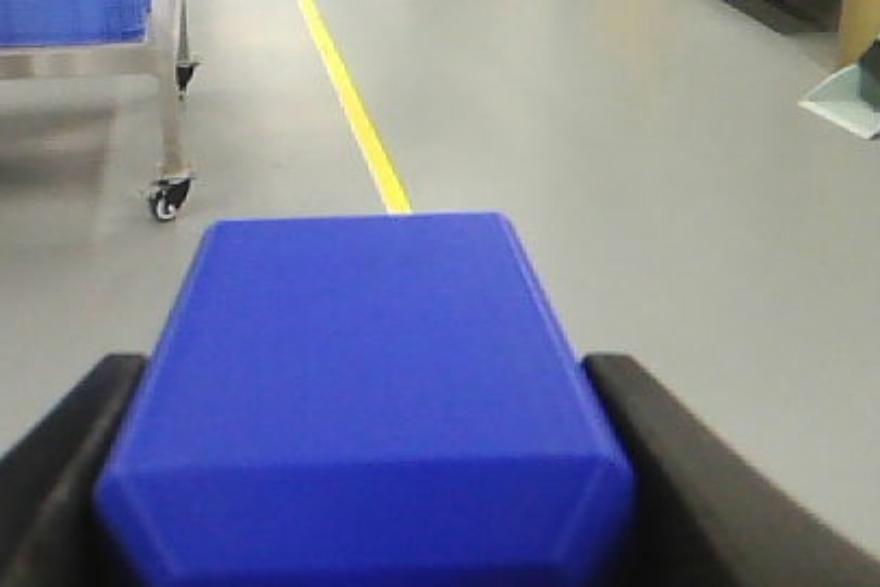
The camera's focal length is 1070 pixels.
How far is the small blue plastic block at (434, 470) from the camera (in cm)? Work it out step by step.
Physical size ~ 4.4 cm
Edges: (105, 470), (629, 470)
Size in the image = 629 - 105 = 524 px
Distance = focal length * physical size / size in the image = 1070 * 4.4 / 524 = 9.0 cm
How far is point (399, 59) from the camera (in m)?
3.178
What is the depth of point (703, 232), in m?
2.239
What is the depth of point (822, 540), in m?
0.082
